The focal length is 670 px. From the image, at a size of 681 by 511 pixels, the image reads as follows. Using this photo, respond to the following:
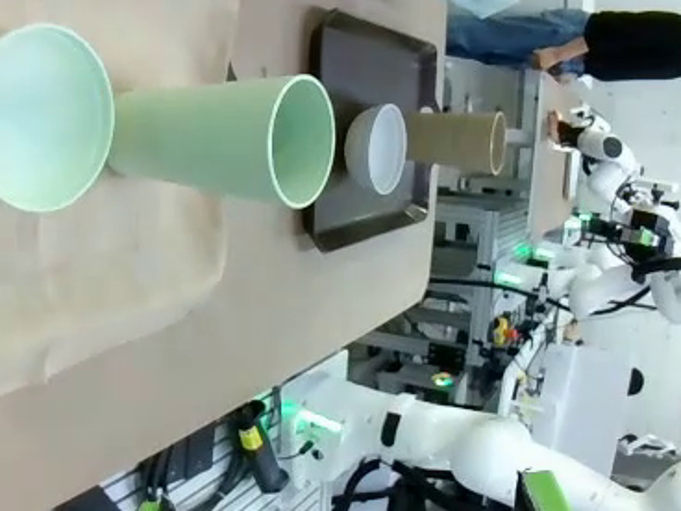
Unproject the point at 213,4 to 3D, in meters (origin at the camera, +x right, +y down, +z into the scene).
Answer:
(-0.125, -0.253, 0.636)

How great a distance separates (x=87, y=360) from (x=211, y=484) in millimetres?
512

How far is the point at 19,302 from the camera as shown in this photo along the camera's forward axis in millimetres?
463

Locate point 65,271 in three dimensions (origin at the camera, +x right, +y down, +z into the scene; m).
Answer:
(-0.220, 0.012, 0.507)

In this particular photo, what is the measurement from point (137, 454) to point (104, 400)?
0.307 ft

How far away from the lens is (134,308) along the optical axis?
0.58 meters

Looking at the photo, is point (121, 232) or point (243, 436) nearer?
point (121, 232)

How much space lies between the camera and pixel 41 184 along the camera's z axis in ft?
1.39

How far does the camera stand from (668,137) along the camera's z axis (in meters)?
4.51

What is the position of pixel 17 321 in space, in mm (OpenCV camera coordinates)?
(-242, 49, 464)

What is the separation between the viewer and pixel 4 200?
1.295 feet

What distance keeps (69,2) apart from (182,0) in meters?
0.15

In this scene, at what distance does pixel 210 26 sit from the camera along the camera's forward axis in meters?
0.64

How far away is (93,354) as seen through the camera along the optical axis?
579mm

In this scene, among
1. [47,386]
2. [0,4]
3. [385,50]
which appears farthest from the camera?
[385,50]

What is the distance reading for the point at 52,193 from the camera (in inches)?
16.78

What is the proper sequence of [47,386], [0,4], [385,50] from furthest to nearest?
[385,50], [47,386], [0,4]

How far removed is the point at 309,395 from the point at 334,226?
35.3 centimetres

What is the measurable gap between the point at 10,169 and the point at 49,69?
0.245 ft

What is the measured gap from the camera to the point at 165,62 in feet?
1.89

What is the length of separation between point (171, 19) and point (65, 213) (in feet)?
0.69

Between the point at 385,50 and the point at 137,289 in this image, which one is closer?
the point at 137,289

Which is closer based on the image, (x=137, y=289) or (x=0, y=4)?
(x=0, y=4)
